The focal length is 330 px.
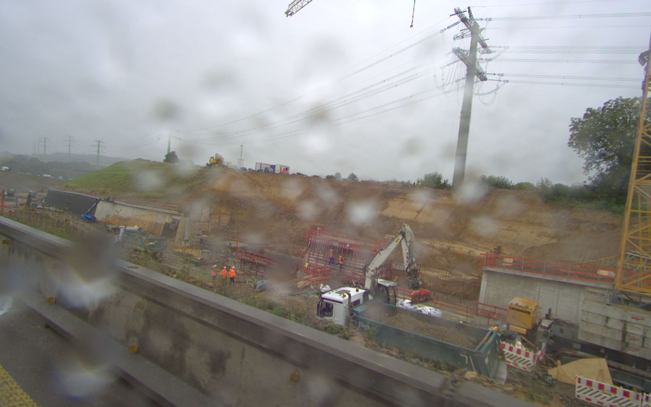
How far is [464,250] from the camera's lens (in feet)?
154

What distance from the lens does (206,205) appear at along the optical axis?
66.1 metres

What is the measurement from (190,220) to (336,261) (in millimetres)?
34811

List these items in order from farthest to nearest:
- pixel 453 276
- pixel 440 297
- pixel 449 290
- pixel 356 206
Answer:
pixel 356 206 > pixel 453 276 > pixel 449 290 > pixel 440 297

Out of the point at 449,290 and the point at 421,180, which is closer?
the point at 449,290

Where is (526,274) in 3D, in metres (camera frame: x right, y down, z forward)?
(16.70, 4.96, 28.09)

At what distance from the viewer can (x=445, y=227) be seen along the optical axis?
54925 millimetres

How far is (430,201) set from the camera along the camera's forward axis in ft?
197

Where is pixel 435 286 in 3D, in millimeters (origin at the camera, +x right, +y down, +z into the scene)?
(12386, 8062, 38208)

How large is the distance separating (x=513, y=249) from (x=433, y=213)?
14969 millimetres

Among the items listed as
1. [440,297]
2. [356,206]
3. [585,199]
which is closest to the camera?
[440,297]

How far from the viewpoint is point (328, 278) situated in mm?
35986

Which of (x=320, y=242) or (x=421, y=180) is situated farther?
(x=421, y=180)

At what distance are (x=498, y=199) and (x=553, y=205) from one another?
929 centimetres

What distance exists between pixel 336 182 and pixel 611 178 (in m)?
46.1

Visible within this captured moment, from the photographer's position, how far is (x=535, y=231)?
4479cm

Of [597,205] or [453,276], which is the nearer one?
[453,276]

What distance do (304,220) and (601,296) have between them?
49.5 metres

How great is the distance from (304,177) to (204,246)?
30052 millimetres

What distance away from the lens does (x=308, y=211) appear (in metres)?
65.4

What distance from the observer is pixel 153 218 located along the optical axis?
65.6 meters

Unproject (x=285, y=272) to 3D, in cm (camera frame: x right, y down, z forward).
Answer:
(-507, 705, 4119)

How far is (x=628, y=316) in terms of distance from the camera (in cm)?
1535
